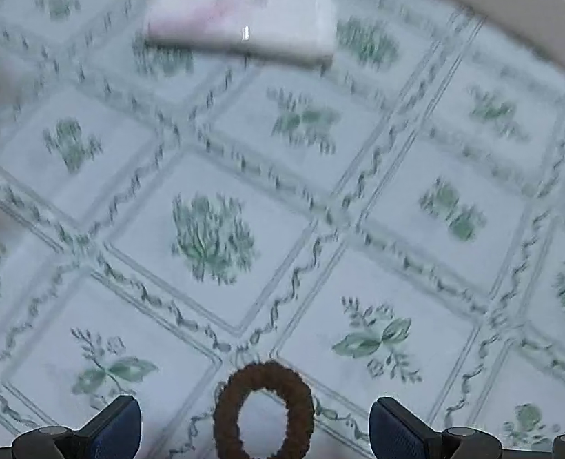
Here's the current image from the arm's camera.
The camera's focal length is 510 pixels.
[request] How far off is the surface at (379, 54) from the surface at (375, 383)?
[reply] Just about 0.209 m.
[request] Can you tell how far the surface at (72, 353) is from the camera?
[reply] It's about 0.226 m away.
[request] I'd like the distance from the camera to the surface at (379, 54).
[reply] Roughly 0.323 m from the viewpoint.
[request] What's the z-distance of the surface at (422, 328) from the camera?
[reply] Maybe 0.246 m.
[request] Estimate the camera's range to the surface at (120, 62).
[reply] About 0.303 m from the camera.
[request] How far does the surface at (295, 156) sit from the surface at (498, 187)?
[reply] The distance is about 0.121 m.
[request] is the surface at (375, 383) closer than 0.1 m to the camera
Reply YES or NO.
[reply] NO
